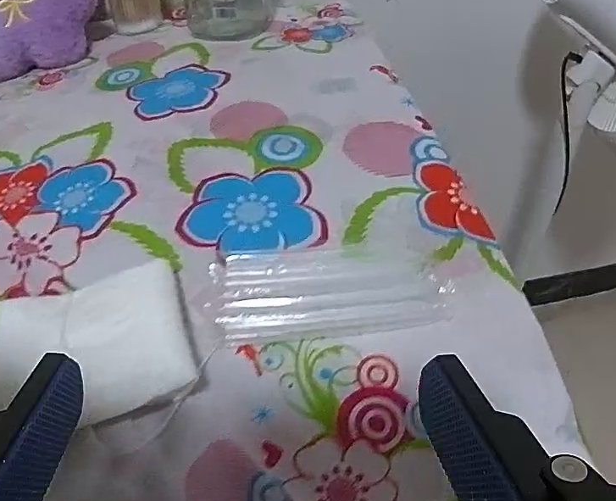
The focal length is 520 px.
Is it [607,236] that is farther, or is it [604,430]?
[607,236]

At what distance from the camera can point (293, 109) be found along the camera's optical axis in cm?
36.4

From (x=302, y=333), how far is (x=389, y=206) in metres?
0.097

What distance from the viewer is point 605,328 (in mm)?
1079

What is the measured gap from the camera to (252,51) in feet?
1.459

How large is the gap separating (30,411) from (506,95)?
0.771m

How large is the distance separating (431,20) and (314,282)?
51.9 centimetres

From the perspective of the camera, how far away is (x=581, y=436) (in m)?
0.182

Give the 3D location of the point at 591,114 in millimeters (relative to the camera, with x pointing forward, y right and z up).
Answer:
(573, 362, 164)

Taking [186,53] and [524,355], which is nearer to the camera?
[524,355]

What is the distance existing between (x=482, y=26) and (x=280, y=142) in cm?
46.7

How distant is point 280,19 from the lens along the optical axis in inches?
19.77

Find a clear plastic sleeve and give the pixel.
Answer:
(330, 292)

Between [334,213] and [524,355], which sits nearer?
[524,355]

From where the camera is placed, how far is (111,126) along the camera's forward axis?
0.359 meters

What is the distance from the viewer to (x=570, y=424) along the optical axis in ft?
0.611

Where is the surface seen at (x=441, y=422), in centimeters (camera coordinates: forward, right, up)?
(10.7, 3.0, -3.7)

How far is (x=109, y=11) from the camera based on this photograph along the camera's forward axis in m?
0.518
